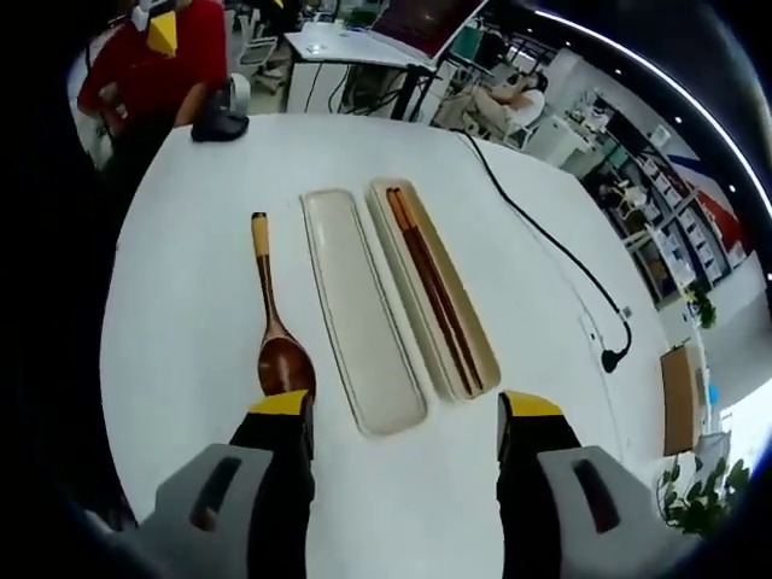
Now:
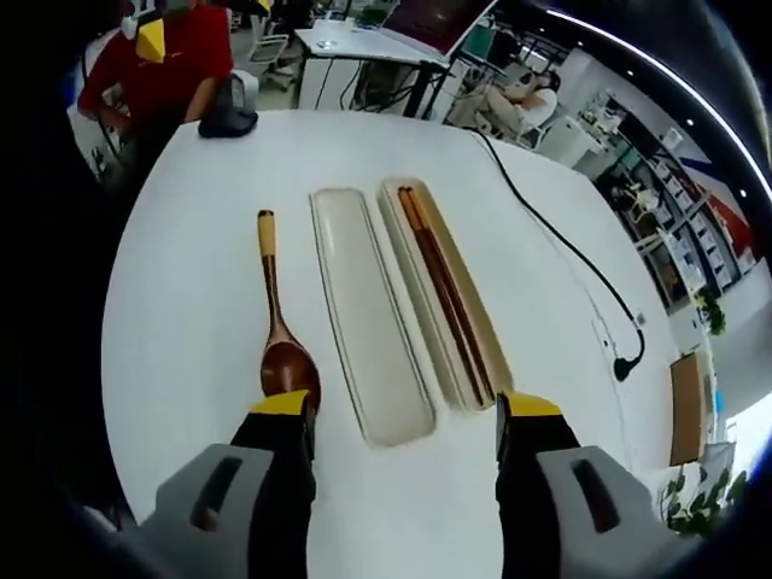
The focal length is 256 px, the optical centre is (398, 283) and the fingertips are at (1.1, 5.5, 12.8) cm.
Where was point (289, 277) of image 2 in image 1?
[283, 277]
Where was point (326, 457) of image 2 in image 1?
[322, 448]
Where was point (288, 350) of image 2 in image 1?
[284, 345]
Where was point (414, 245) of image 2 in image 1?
[402, 244]
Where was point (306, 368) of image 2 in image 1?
[302, 362]
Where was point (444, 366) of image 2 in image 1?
[433, 358]
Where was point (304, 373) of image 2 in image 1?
[300, 367]
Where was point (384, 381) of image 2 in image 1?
[376, 374]
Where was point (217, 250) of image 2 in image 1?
[212, 251]
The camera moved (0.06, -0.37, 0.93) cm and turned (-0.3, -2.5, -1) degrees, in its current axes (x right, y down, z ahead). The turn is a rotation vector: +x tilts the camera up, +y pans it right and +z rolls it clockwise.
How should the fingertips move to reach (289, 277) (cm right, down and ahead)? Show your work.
Same point in image 1: (283, 277)
Lens distortion: small
Without the rotation = (283, 277) rotated by (0.3, 2.5, 1) degrees = (296, 274)
Parallax in x = 296 − 289 = 7 px, too small to triangulate
Depth ≈ 19.3 cm
Right of the camera ≈ -8.8 cm
Down from the camera ≈ -0.4 cm
Offset = (right, down, depth) − fingertips = (-8.8, -0.4, 19.3) − (1.1, 5.5, 12.8) = (-9.9, -5.9, 6.5) cm
If I closed now, would that point be between the fingertips? no
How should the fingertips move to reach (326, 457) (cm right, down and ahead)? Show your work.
Same point in image 1: (322, 448)
Lens distortion: too large to triangulate
Depth ≈ 13.7 cm
Right of the camera ≈ -4.9 cm
Down from the camera ≈ 11.7 cm
Offset = (right, down, depth) − fingertips = (-4.9, 11.7, 13.7) − (1.1, 5.5, 12.8) = (-6.0, 6.2, 0.9) cm
If I closed now, would that point be between the fingertips? no
